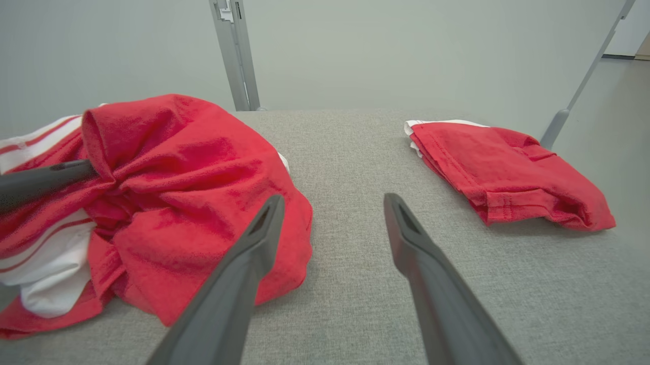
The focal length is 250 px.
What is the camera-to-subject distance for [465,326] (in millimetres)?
58

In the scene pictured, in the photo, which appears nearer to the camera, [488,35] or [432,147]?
[432,147]

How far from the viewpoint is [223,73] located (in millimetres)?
628

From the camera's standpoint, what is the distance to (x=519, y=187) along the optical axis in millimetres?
206

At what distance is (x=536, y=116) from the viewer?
2.466 ft

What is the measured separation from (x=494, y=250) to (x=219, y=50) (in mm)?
670

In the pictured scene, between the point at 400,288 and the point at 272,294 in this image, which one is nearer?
the point at 272,294

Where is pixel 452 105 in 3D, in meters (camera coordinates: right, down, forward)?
(0.368, -0.218, 0.709)

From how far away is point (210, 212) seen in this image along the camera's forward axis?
0.15m

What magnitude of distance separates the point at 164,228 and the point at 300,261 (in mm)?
89

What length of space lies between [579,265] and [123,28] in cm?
87.2

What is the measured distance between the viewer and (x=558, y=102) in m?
0.72

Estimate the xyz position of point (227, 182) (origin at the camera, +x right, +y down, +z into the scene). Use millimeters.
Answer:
(-66, 1, 169)

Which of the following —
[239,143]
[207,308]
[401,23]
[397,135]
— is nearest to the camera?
[207,308]

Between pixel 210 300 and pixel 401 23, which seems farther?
pixel 401 23

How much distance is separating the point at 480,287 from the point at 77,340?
0.901 ft

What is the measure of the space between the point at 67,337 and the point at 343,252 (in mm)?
191

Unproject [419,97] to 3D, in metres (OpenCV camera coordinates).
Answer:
(0.266, -0.234, 0.692)

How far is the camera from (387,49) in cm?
61.4

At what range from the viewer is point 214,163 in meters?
0.17

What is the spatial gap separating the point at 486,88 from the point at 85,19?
1.02m

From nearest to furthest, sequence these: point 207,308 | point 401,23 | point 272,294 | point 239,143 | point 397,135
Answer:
point 207,308 → point 272,294 → point 239,143 → point 397,135 → point 401,23

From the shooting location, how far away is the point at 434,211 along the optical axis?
23.5 cm
